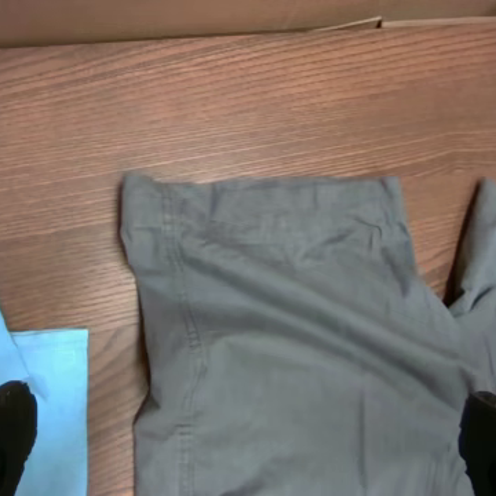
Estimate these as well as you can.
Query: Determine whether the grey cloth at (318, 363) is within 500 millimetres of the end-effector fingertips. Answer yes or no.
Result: Yes.
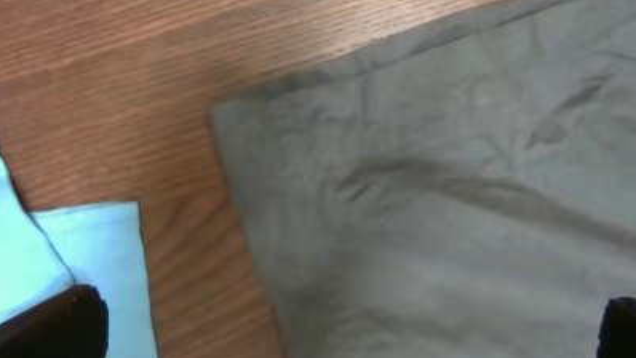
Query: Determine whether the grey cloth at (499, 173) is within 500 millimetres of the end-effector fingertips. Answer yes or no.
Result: Yes.
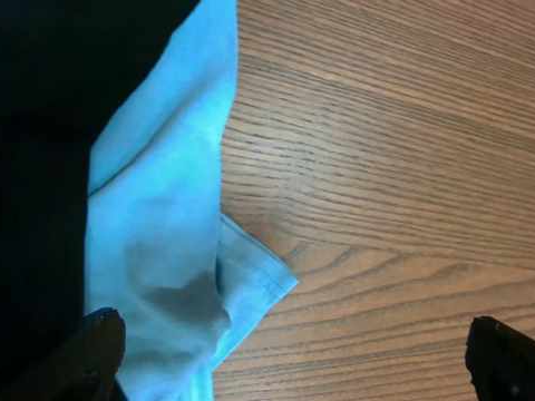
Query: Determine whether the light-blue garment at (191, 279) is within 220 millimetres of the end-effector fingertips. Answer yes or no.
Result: Yes.
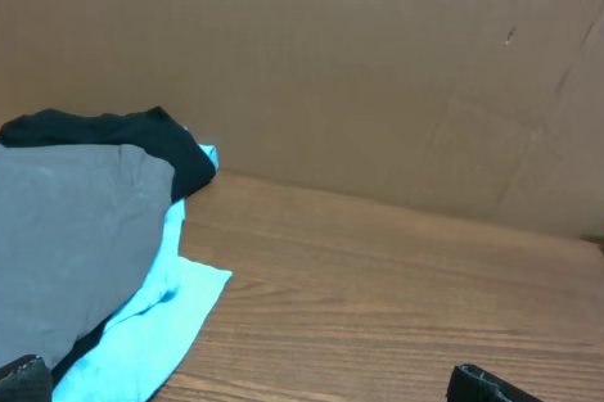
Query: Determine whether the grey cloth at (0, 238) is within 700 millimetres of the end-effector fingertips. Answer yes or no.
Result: Yes.
